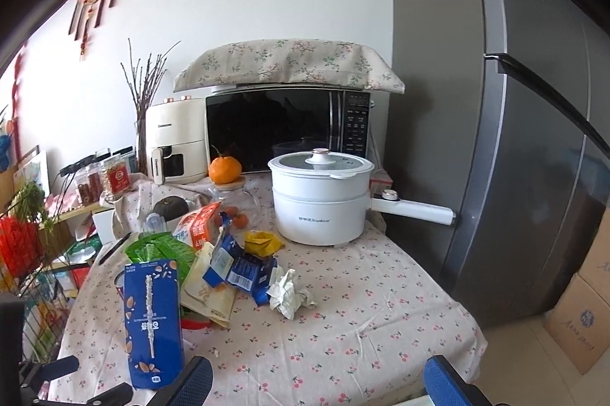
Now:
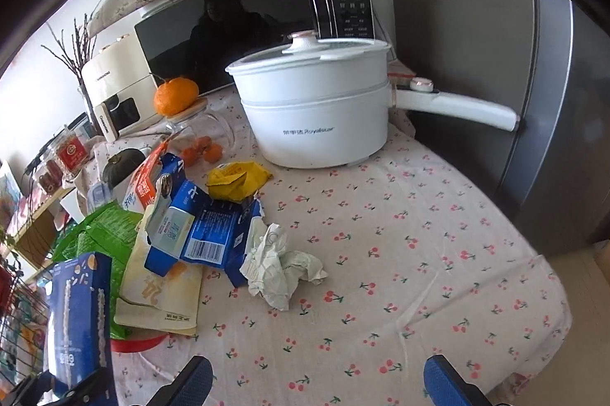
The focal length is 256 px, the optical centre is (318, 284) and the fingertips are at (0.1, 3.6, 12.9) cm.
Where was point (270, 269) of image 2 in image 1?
[288, 291]
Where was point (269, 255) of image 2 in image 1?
[288, 284]
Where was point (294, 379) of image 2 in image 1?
[294, 354]
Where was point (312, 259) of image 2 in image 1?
[309, 294]
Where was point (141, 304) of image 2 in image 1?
[197, 299]
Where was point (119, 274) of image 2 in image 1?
[181, 279]
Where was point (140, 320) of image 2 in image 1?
[196, 308]
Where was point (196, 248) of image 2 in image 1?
[234, 278]
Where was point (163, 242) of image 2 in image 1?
[216, 267]
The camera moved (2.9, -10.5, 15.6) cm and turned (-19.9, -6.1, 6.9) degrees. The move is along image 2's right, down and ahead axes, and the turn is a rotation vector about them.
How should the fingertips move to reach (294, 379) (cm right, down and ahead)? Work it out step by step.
In image 1: (294, 354)
Lens distortion: small
Without the rotation = (294, 354) rotated by (19.9, 6.1, -6.9) degrees = (325, 264)
Shift in y = 264 - 379 = -115 px
Pixels from centre = 264 - 284 = -20 px
Depth = (focal length * move down - pixels from centre * move ahead) / shift = (256 * (-10.5) - (-20) * 15.6) / (-115) = (-2688 - (-312)) / (-115) = -2376 / (-115) = 20.7 cm
Right of the camera: about -2.1 cm
Down from the camera: about 8.2 cm
Offset = (right, down, depth) - fingertips = (-2.1, 8.2, 20.7) - (0.1, 3.6, 12.9) = (-2.2, 4.6, 7.8) cm
Is that point where the fingertips would close? no
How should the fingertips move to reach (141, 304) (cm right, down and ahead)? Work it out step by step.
In image 1: (197, 299)
Lens distortion: too large to triangulate
Estimated depth: about 21.3 cm
Right of the camera: about -18.0 cm
Down from the camera: about 2.1 cm
Offset = (right, down, depth) - fingertips = (-18.0, 2.1, 21.3) - (0.1, 3.6, 12.9) = (-18.1, -1.5, 8.4) cm
Is that point where the fingertips would close? no
